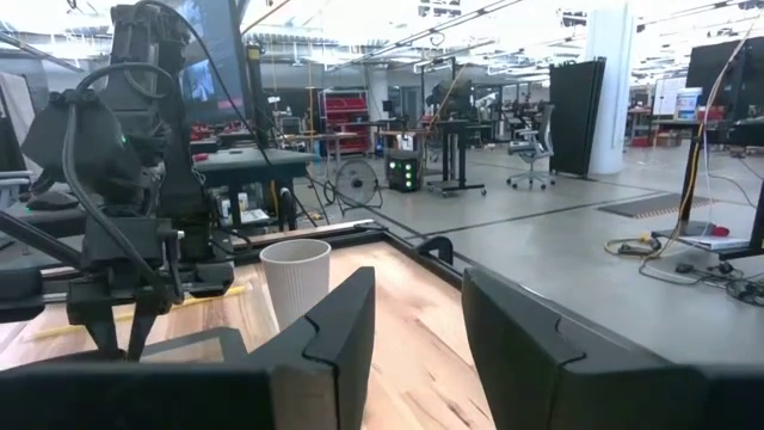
Which way should I jog the tool to line it up with the paper cup, left or right?
=> Left
Give me the range from the camera to the paper cup.
=> 42.5 cm
